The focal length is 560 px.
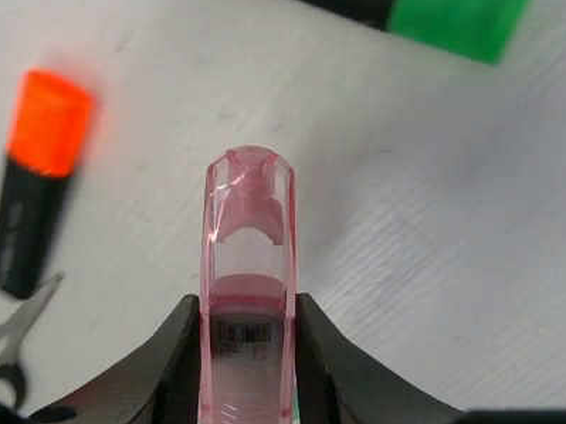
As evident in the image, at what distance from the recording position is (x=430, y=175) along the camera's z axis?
18.6 centimetres

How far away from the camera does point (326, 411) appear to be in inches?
3.15

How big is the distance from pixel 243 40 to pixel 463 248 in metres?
0.102

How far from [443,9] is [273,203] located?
0.074 meters

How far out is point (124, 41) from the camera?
19.8 centimetres

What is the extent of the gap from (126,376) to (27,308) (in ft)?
0.636

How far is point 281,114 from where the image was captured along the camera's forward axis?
193 mm

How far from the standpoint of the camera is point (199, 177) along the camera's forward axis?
21.0cm

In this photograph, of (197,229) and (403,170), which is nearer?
(403,170)

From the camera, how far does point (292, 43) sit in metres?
0.183

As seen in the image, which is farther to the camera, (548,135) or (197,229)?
(197,229)

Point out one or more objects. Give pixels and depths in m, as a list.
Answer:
- pink tube (247,209): 0.128 m

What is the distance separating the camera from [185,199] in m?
0.215

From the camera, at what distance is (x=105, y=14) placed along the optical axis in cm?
19.7

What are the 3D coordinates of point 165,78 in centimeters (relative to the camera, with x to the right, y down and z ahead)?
(-4.2, -4.8, 19.9)

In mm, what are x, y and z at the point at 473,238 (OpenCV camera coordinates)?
(64, 9, 190)

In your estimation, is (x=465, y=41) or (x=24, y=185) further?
(x=24, y=185)

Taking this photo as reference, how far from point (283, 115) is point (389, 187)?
4.4 cm
